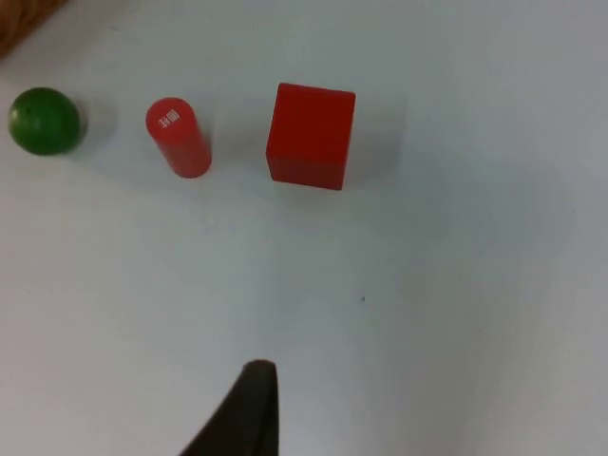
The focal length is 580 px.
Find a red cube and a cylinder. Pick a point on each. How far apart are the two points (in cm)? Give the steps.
Red cube: pixel (307, 149), depth ≈ 34.0 cm
Cylinder: pixel (172, 123), depth ≈ 33.7 cm
Gap across the image ≈ 8.0 cm
Depth gap = 34.0 - 33.7 = 0.3 cm
Total distance = sqrt(gap across the image^2 + depth gap^2) = sqrt(8.0^2 + 0.3^2) = 8.0 cm
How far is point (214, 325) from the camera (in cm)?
36.6
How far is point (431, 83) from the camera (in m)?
0.406
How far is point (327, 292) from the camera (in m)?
0.369
